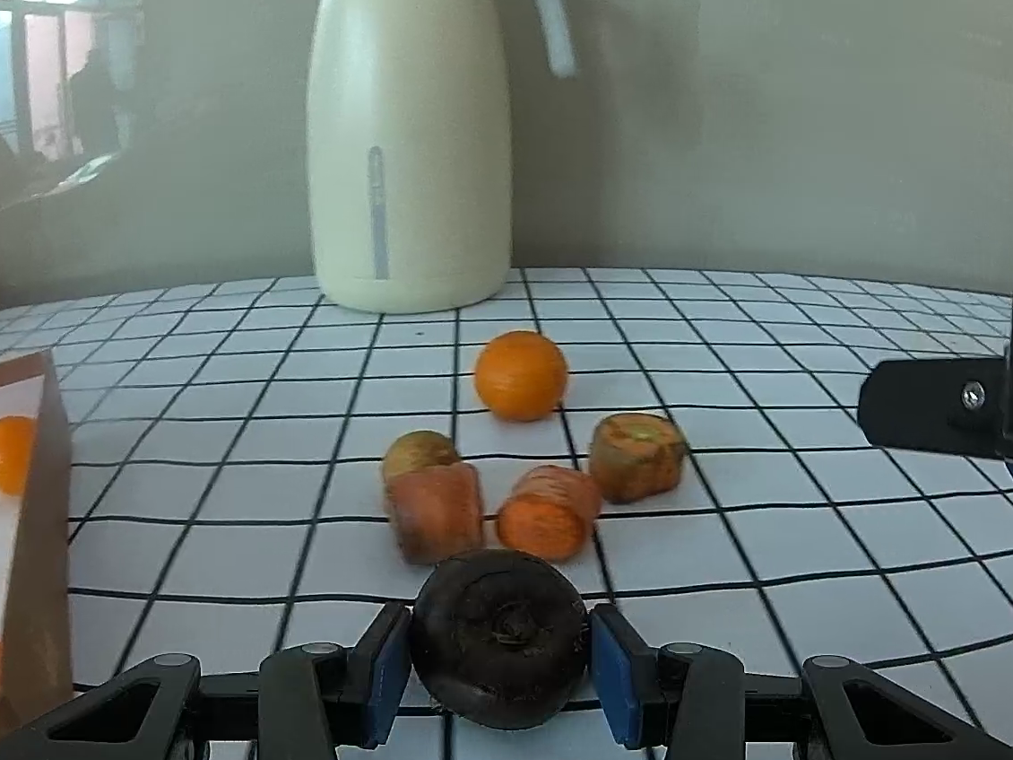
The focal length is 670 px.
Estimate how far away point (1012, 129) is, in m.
0.457
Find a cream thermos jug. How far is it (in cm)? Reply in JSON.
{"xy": [409, 103], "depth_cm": 33.9}
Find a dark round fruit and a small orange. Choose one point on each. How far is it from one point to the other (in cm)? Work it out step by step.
Dark round fruit: pixel (498, 622), depth ≈ 13.2 cm
Small orange: pixel (518, 375), depth ≈ 26.9 cm
Difference in the image plane ≈ 6.7 cm
Depth difference = 26.9 - 13.2 = 13.7 cm
Straight-line distance = √(difference in the image plane² + depth difference²) = √(6.7² + 13.7²) = 15.3 cm
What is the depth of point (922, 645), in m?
0.165
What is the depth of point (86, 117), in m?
0.437
